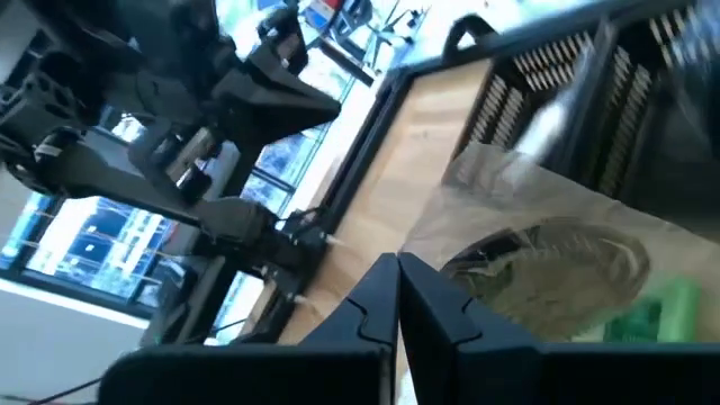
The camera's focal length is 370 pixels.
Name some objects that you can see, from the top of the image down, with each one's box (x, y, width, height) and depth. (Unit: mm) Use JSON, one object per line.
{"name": "black plastic crate", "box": [579, 1, 116, 199], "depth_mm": 265}
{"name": "black plastic crate", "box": [458, 17, 142, 159], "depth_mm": 370}
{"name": "green plastic object", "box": [603, 279, 97, 63], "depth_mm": 188}

